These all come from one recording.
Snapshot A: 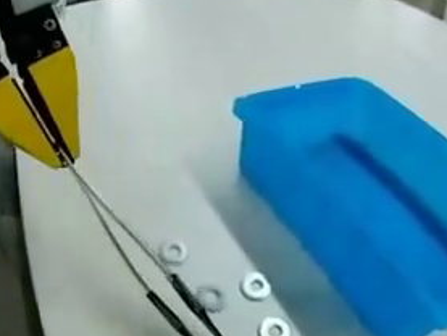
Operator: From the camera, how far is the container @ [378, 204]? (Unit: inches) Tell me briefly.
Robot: The depth is 8.5 inches.
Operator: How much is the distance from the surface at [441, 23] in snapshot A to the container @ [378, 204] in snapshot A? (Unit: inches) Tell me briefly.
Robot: My estimate is 37.7 inches.
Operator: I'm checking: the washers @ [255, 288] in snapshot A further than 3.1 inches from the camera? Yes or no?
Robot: yes
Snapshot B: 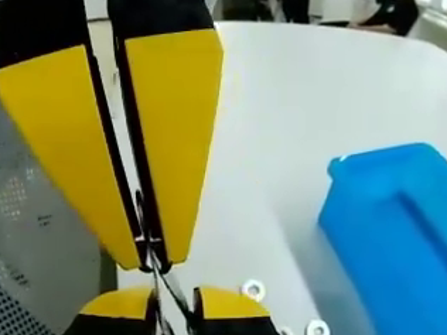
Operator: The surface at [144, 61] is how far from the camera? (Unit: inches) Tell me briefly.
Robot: It's roughly 2.2 inches from the lens.
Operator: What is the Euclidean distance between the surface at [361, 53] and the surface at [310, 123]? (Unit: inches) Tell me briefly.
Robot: The distance is about 15.9 inches.
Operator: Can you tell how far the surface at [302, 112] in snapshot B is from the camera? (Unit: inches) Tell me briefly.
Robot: Roughly 13.8 inches.
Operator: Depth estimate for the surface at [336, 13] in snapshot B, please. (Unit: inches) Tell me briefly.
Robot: The camera is 133.9 inches from the surface at [336, 13] in snapshot B.
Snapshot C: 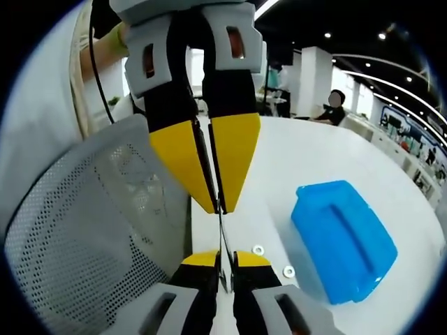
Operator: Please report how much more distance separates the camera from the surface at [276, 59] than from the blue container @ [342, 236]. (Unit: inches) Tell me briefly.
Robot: 41.2 inches behind.
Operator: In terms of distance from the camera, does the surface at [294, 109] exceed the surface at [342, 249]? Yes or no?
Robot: yes
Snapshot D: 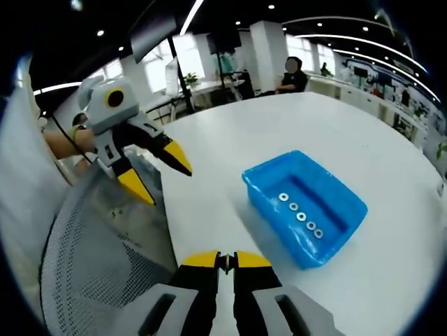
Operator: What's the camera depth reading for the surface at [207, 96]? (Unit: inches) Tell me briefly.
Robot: The depth is 95.1 inches.
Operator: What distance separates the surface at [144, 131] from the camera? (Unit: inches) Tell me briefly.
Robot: The camera is 6.7 inches from the surface at [144, 131].
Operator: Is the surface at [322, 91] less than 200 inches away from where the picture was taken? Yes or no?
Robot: yes
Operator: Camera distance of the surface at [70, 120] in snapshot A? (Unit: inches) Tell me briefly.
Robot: Roughly 5.2 inches.
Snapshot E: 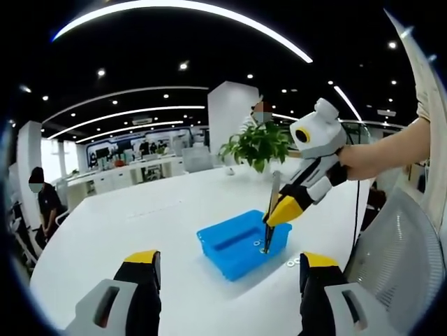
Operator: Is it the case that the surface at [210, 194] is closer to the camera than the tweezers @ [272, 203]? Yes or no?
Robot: no
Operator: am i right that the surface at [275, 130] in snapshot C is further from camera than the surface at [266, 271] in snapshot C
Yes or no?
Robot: yes
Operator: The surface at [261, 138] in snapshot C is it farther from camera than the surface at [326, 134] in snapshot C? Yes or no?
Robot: no
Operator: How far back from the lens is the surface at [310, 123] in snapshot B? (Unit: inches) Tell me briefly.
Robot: It's roughly 13.1 inches from the lens.
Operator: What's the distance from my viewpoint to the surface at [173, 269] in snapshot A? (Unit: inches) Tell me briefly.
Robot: Looks like 6.8 inches.
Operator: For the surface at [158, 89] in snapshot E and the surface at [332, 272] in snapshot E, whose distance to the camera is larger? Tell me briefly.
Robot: The surface at [158, 89] in snapshot E is the more distant one.
